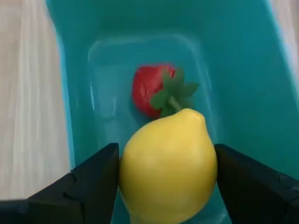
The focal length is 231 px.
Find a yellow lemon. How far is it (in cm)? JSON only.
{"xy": [168, 166], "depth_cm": 8.2}
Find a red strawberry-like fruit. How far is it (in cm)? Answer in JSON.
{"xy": [150, 90], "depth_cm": 13.0}
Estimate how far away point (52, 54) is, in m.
0.149
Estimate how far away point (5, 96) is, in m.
0.138
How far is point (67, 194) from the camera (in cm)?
6.2
